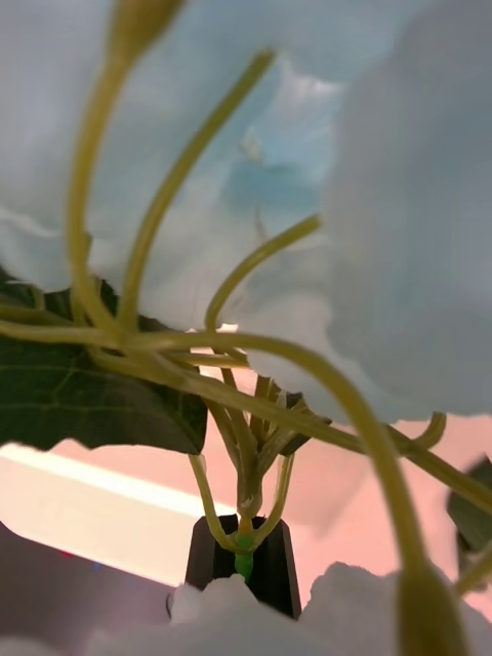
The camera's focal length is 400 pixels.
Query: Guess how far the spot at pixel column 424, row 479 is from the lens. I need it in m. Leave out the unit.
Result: 0.329
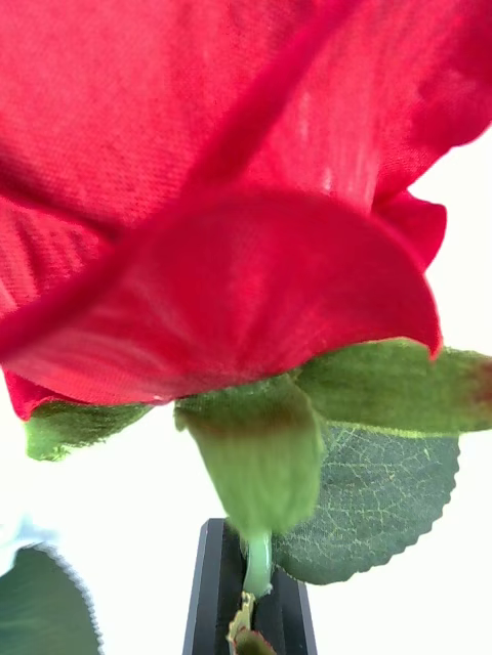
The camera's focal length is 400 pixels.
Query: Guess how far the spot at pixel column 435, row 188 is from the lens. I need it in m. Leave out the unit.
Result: 0.168
